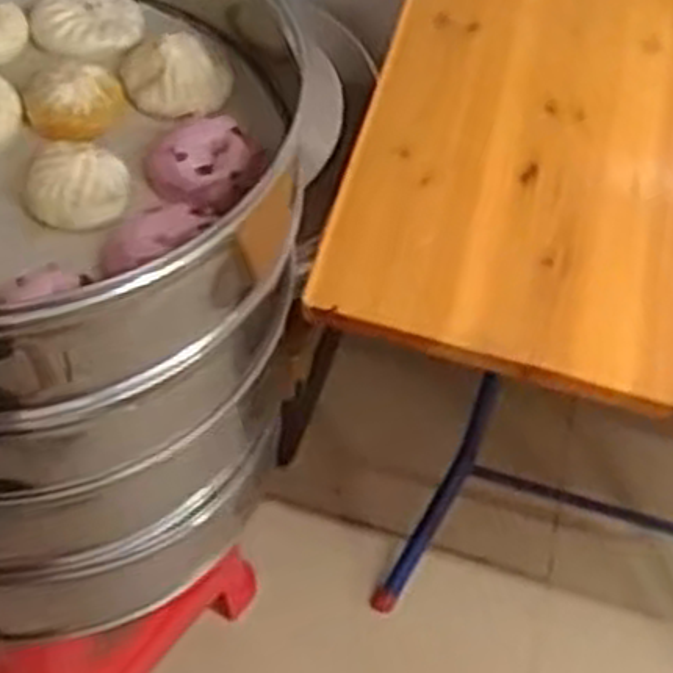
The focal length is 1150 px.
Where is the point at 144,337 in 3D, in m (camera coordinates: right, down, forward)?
(-0.134, 0.000, 0.802)

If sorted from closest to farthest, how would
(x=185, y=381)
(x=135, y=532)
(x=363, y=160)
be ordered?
(x=185, y=381) → (x=135, y=532) → (x=363, y=160)

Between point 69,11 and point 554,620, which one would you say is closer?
point 69,11

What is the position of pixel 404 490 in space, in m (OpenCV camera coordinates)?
(0.095, 0.216, 1.709)

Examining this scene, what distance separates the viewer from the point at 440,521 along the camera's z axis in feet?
5.569

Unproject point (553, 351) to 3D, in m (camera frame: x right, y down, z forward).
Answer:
(0.179, 0.010, 0.987)

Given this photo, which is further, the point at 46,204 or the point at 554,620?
the point at 554,620

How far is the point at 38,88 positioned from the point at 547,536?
1.062m

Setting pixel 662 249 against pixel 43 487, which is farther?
pixel 662 249

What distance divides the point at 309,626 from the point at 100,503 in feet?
2.495

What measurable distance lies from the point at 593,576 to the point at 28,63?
1107 mm

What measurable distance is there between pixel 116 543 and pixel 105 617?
9.6 centimetres

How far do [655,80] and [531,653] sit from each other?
82.4 cm

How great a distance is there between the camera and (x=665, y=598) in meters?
1.698

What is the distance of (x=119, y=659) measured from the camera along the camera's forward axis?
1.380 meters

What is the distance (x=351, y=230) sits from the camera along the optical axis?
104.9 centimetres

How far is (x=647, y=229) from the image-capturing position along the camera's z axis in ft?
3.607

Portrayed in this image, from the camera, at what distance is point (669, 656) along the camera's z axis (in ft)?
5.489

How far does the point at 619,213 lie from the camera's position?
3.633 feet

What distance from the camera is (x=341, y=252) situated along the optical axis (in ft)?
3.361

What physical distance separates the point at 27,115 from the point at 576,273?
504 millimetres

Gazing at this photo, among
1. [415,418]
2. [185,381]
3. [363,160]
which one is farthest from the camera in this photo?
[415,418]

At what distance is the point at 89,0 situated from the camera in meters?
1.057
